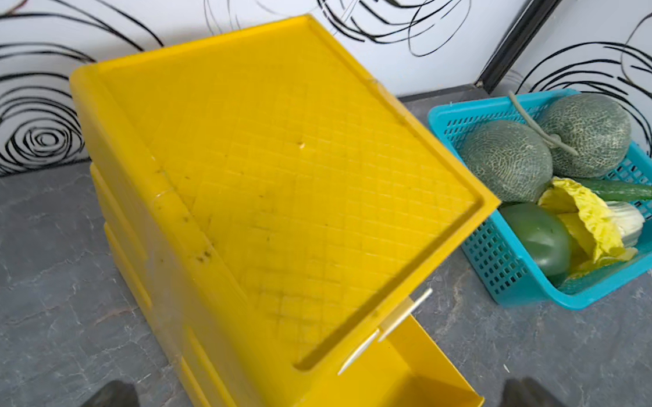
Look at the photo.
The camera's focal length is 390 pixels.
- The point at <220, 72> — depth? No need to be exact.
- 25 cm
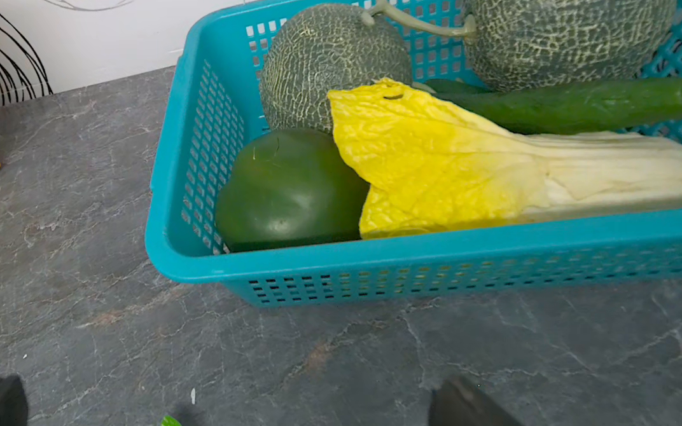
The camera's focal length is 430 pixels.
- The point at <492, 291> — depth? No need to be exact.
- 31 cm
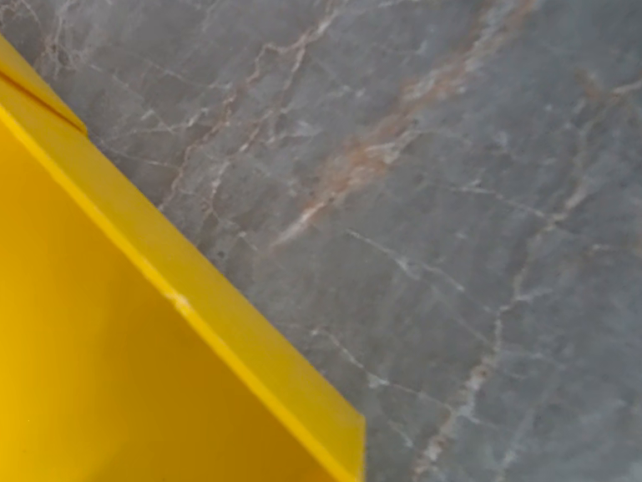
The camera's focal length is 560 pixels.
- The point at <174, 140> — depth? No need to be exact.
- 14 cm
